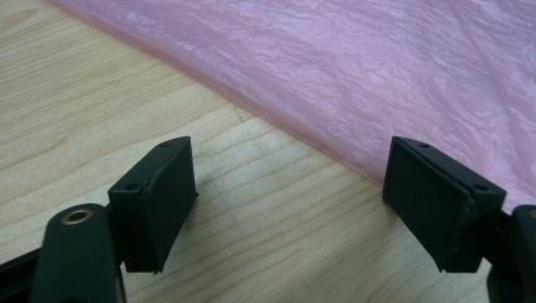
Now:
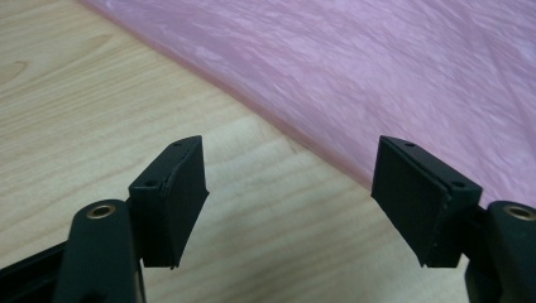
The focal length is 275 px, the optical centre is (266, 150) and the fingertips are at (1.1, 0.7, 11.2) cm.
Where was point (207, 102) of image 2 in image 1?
[145, 74]
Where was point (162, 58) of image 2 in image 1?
[94, 31]
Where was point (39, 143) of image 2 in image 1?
out of view
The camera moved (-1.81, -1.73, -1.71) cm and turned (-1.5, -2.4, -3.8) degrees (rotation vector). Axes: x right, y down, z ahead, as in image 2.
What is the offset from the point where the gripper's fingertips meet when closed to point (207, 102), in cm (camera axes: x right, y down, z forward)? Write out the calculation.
In image 1: (145, 74)
Lens distortion: small
Corrected for the turn = (145, 74) rotated by (1.5, 2.4, 3.8) degrees = (163, 60)
Parallax in x = 163 - 207 = -44 px
Pixels from centre = 163 - 266 = -103 px
Depth = (focal length * move right - pixels from centre * move ahead) / parallax = (275 * (-1.81) - (-103) * (-1.71)) / (-44) = (-497.75 - 176.13) / (-44) = -673.88 / (-44) = 15.3 cm
Right of the camera = (x - centre x) * depth / focal length = (207 - 266) * 15.3 / 275 = -3.3 cm
Down from the camera = (y - centre y) * depth / focal length = (102 - 150) * 15.3 / 275 = -2.7 cm
Offset = (right, down, depth) - fingertips = (-3.3, -2.7, 15.3) - (1.1, 0.7, 11.2) = (-4.4, -3.4, 4.1) cm
Between the fingers? no
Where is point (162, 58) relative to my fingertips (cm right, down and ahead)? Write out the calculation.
In image 1: (94, 31)
Lens distortion: small
Corrected for the turn = (94, 31) rotated by (1.5, 2.4, 3.8) degrees = (116, 15)
Parallax in x = 116 - 162 = -46 px
Pixels from centre = 116 - 266 = -150 px
Depth = (focal length * move right - pixels from centre * move ahead) / parallax = (275 * (-1.81) - (-150) * (-1.71)) / (-46) = (-497.75 - 256.5) / (-46) = -754.25 / (-46) = 16.4 cm
Right of the camera = (x - centre x) * depth / focal length = (162 - 266) * 16.4 / 275 = -6.2 cm
Down from the camera = (y - centre y) * depth / focal length = (58 - 150) * 16.4 / 275 = -5.5 cm
Offset = (right, down, depth) - fingertips = (-6.2, -5.5, 16.4) - (1.1, 0.7, 11.2) = (-7.3, -6.2, 5.2) cm
Between the fingers? no
